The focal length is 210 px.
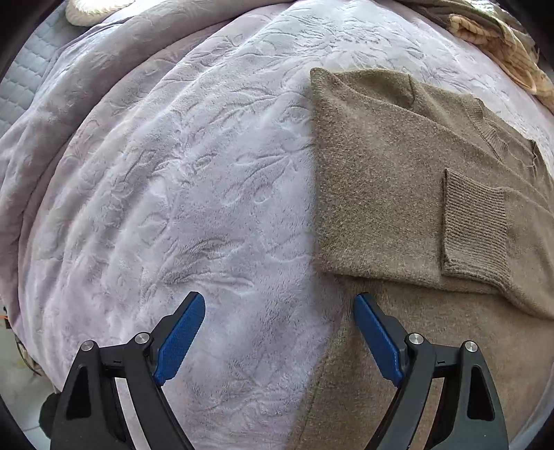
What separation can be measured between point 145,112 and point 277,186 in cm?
16.1

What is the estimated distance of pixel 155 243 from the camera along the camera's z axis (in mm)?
134

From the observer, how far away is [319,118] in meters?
0.13

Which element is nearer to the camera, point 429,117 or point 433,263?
point 433,263

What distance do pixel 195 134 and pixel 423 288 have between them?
194mm

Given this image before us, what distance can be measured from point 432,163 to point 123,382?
30.6 centimetres

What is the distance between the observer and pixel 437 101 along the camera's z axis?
0.13 m

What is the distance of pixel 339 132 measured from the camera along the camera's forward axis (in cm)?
12.0

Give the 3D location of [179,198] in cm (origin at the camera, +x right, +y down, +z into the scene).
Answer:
(-6.9, -2.6, 13.7)

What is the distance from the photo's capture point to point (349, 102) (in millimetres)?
131

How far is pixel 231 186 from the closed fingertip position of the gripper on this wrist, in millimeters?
74

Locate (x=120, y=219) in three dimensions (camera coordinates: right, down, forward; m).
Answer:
(-0.132, -0.013, 0.142)

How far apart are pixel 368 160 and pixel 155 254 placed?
0.16 m

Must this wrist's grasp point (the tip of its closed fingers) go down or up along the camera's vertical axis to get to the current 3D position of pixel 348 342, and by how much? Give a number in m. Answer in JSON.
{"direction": "down", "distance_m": 0.024}

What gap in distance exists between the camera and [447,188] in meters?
0.11

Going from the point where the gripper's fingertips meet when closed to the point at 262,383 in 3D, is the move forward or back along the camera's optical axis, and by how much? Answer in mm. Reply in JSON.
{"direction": "back", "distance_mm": 21}

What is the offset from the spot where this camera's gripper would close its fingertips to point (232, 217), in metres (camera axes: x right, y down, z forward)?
(-0.029, -0.046, 0.002)

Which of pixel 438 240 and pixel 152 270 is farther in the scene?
pixel 152 270

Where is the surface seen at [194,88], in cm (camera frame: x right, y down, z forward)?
(-7.9, -13.8, 15.4)

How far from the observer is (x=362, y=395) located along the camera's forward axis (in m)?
0.10

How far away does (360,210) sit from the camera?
0.12m

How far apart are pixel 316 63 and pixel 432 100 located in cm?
11.6

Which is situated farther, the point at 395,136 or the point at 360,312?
the point at 395,136

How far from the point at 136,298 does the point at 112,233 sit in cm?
6.2

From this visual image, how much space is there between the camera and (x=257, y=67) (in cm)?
15.1
